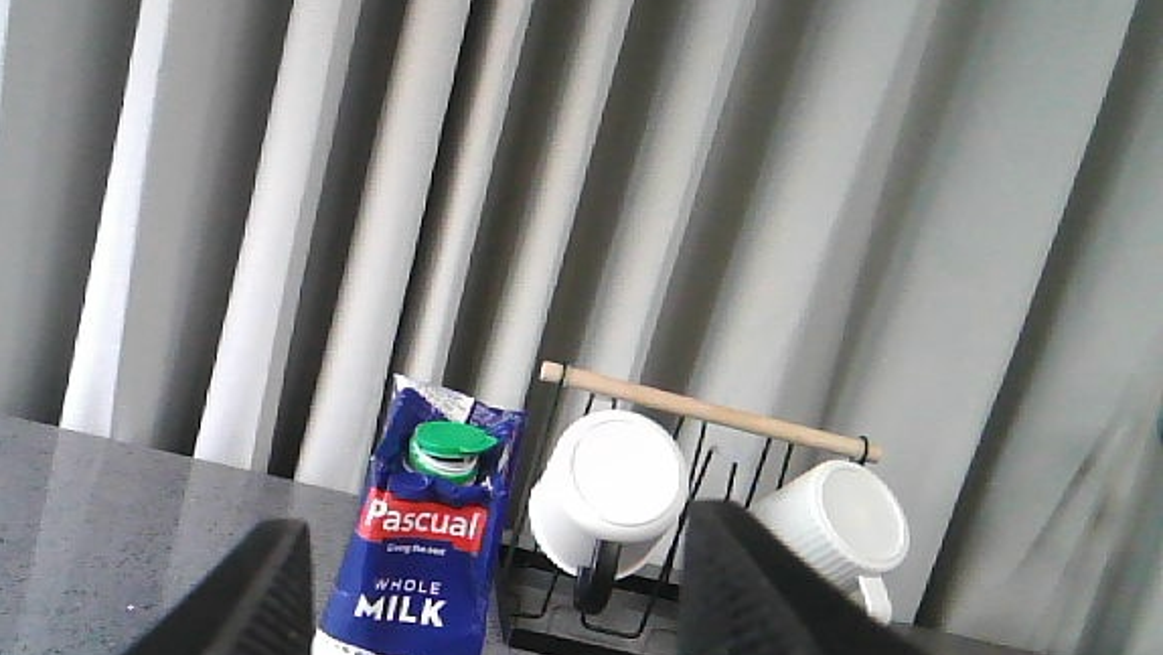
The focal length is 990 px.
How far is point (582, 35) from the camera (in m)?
0.780
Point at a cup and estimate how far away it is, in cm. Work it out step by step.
Position in the image: (606, 495)
Edge pixels: (548, 556), (665, 433)
Span in the image = sqrt((665 - 548)^2 + (556 - 433)^2) = 170 px
Real span ≈ 11.4 cm
Distance = focal length * real span / span in the image = 990 * 11.4 / 170 = 66.4 cm
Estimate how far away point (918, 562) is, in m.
0.882
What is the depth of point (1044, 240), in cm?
82.1
